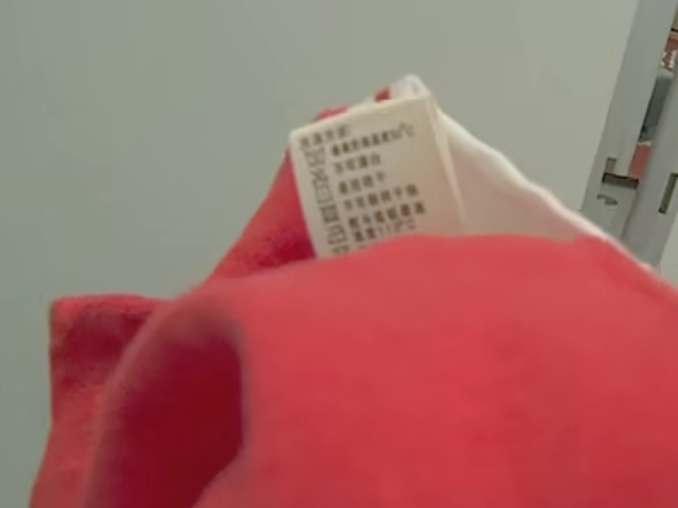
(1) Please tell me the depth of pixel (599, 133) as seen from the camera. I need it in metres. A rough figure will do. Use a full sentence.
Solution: From where the picture was taken, pixel (599, 133) is about 0.64 m away.
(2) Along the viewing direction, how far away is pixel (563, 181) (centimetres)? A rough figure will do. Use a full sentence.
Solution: Pixel (563, 181) appears at a camera distance of 65 cm.
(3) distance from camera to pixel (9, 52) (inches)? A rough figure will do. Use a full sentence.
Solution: From the viewpoint of this photo, pixel (9, 52) is 25 in away.
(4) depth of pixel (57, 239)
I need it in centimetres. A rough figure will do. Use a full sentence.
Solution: Pixel (57, 239) has a depth from the camera of 67 cm.
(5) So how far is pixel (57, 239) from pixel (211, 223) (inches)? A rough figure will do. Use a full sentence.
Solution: The actual distance between pixel (57, 239) and pixel (211, 223) is close to 4 in.
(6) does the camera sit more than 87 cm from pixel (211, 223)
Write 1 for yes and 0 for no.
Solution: 0
